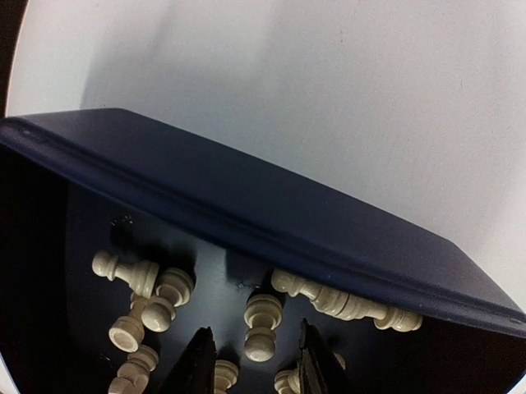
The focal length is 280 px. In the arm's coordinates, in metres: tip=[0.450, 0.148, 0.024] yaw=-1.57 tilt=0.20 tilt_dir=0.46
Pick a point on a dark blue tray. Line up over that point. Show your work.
Dark blue tray: at (245, 204)
Spot straight below the gripper: (256, 336)
Gap right in the picture ≈ 0.001 m
Gap up in the picture ≈ 0.059 m
Picture right, in the arm's axes = (cos(yaw), sin(yaw)) = (cos(-1.57), sin(-1.57)) = (0.001, -1.000)
Picture up, in the arm's axes = (-sin(yaw), cos(yaw)) = (1.000, 0.001)
Move = gap right × picture right + gap up × picture up = 0.001 × (0.001, -1.000) + 0.059 × (1.000, 0.001) = (0.059, -0.001) m
Target = tip + move = (0.450, 0.148) + (0.059, -0.001) = (0.509, 0.147) m
Distance to move = √(0.059² + (-0.001)²) = 0.059 m
Lined up already (within 0.02 m)? 0.059 ≥ 0.02, so no
